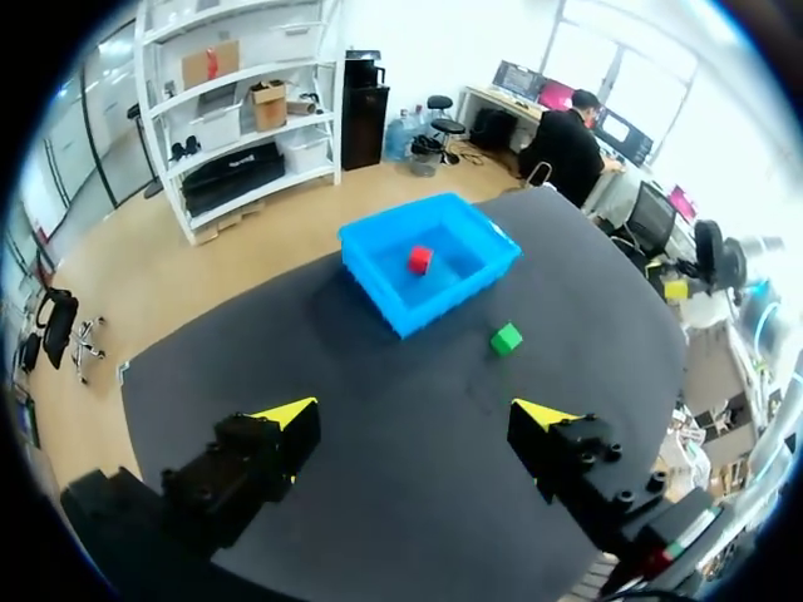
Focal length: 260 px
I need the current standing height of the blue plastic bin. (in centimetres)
7.2 centimetres.

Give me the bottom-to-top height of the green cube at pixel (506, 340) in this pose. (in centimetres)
2.8 centimetres.

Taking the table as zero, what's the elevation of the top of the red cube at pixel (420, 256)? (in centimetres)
3.6 centimetres.

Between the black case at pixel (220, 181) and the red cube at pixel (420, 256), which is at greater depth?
The black case.

